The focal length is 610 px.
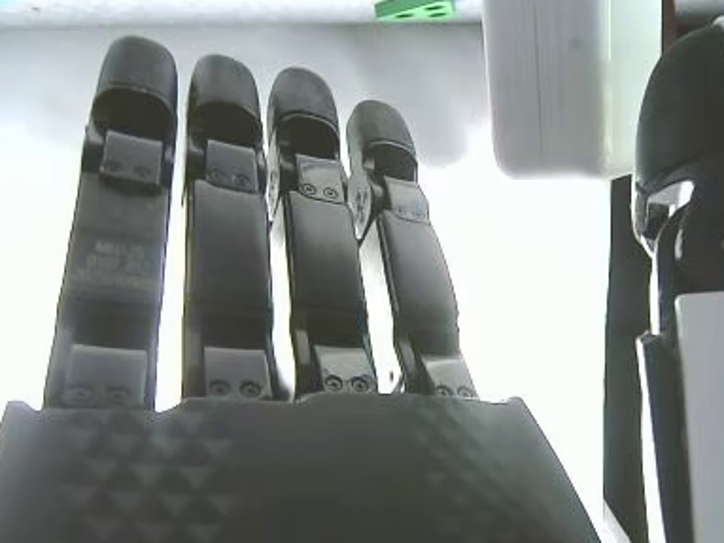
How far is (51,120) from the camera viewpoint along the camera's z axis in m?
0.387

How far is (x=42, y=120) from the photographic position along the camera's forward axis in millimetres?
385

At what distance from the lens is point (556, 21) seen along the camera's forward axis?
126mm

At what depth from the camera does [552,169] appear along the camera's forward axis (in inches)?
5.15

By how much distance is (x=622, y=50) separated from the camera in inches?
5.10

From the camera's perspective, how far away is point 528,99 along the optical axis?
0.132 m

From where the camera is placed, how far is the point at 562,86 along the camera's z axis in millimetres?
127

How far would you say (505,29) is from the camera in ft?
0.434
